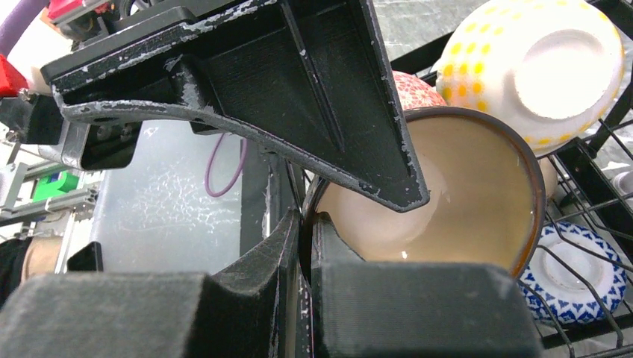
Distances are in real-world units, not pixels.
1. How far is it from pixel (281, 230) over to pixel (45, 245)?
Around 36.2 inches.
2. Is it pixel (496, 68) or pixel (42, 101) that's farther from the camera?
Pixel (496, 68).
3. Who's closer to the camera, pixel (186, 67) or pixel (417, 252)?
Pixel (186, 67).
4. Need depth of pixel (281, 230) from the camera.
Around 4.5 inches.
